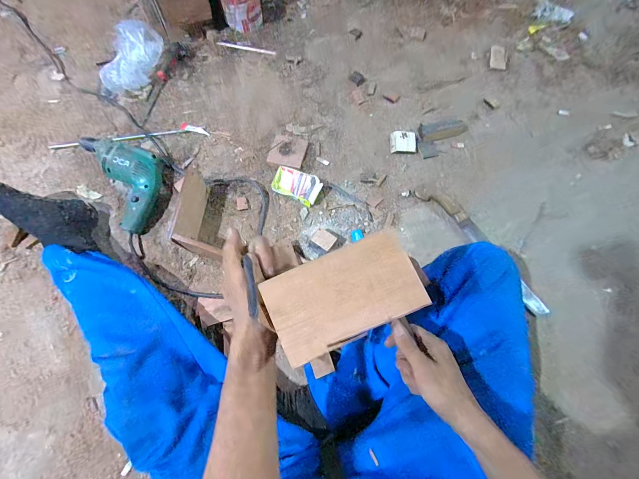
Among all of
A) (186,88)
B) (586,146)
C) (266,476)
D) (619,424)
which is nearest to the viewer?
(266,476)

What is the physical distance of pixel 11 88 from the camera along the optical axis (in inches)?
33.99

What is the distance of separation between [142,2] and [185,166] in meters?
0.656

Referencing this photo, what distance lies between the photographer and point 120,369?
0.436 metres

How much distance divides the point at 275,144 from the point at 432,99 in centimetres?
40.7

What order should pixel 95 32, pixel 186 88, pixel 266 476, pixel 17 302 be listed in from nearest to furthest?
pixel 266 476 < pixel 17 302 < pixel 186 88 < pixel 95 32

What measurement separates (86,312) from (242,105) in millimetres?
571

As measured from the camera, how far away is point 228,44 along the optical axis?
834mm

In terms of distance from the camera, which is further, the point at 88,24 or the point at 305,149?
the point at 88,24

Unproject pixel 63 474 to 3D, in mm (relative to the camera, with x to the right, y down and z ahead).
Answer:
(-433, 397, 502)

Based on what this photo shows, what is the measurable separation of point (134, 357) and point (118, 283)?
0.146m

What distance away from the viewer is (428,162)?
675 mm

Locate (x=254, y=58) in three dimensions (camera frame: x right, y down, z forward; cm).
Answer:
(-17.9, -50.0, 82.0)

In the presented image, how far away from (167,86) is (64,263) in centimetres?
52.5

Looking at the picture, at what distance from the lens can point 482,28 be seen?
857 millimetres

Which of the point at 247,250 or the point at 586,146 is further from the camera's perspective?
the point at 586,146

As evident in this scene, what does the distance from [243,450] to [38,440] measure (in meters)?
0.511

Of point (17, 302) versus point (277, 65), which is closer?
point (17, 302)

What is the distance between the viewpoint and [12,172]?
2.370 ft

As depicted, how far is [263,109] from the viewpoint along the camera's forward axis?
753 millimetres

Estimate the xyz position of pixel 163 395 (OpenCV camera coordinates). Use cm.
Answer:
(-22.4, 22.4, 42.6)

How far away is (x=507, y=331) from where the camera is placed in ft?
1.453

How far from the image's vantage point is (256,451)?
287 millimetres
